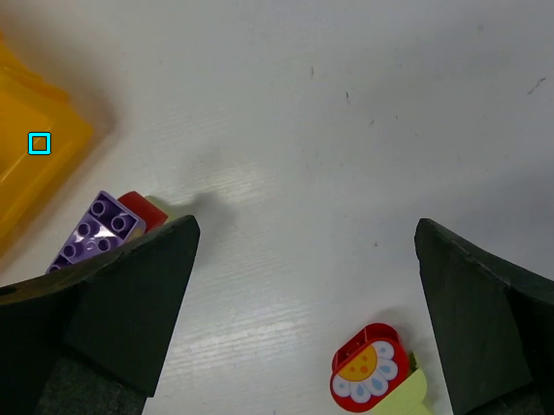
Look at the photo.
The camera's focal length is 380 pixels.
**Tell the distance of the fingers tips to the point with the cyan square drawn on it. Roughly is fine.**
26 centimetres

